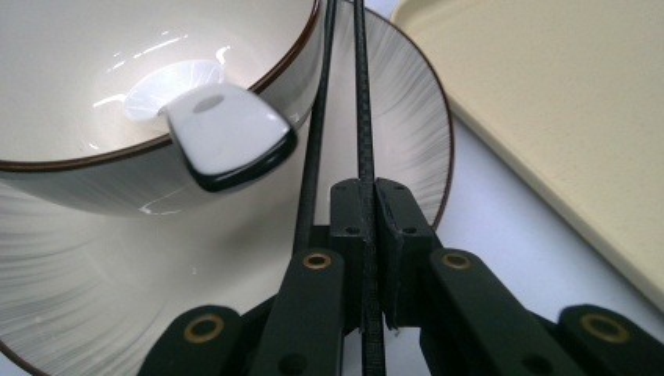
Query: From the camera's point of view, is point (652, 196) more than 19 centimetres away?
A: No
B: Yes
Result: A
Query: Is point (622, 303) more in the foreground than the white spoon at pixel (227, 137)?
A: No
B: Yes
Result: A
Query: Find the distance between point (501, 63) and the camera.
A: 35 centimetres
B: 17 centimetres
Result: B
